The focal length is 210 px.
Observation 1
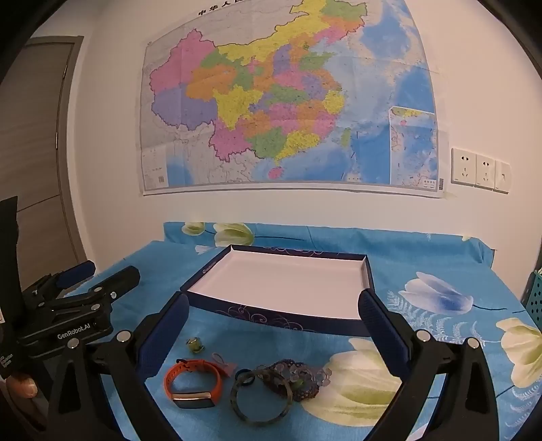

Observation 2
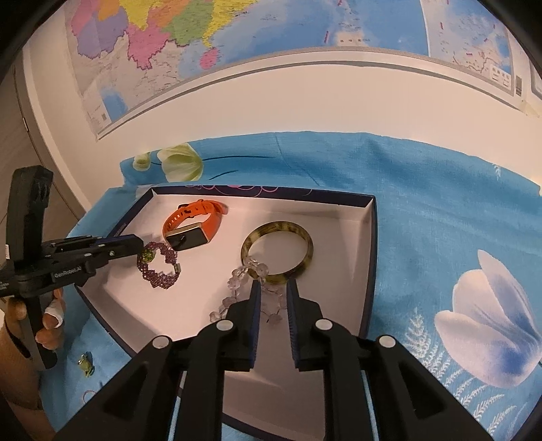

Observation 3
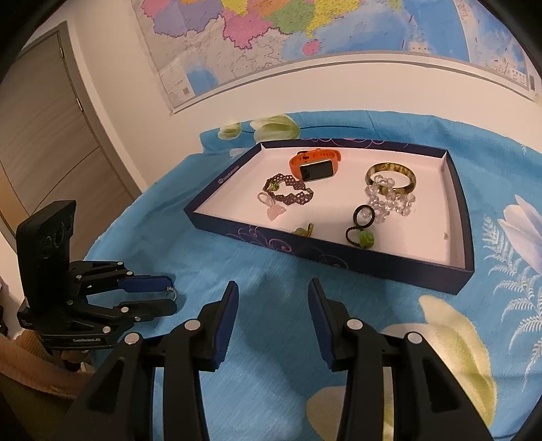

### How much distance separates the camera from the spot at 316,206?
21.9 centimeters

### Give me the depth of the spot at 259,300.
16.2 centimeters

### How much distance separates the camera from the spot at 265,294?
16.5 centimeters

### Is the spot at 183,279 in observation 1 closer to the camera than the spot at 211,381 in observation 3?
no

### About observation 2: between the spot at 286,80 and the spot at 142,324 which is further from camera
the spot at 286,80

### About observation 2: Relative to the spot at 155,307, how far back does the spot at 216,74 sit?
5.6 centimeters

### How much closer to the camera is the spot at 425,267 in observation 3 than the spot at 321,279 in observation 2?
4.8 centimeters

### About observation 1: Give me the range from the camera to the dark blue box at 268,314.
26.0 centimeters

